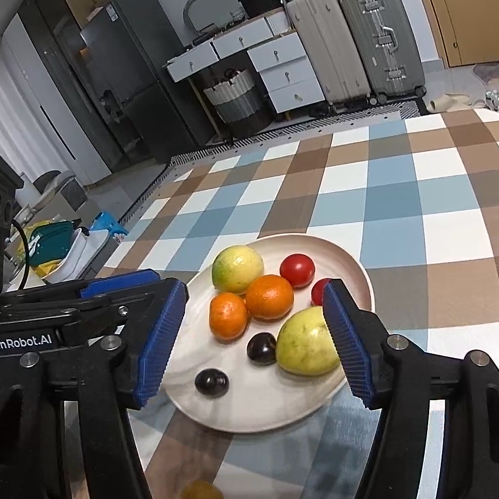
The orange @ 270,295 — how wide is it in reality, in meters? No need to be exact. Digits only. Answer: 0.04
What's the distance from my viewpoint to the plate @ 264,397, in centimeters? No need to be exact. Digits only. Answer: 19
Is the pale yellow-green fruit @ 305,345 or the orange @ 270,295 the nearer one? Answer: pale yellow-green fruit
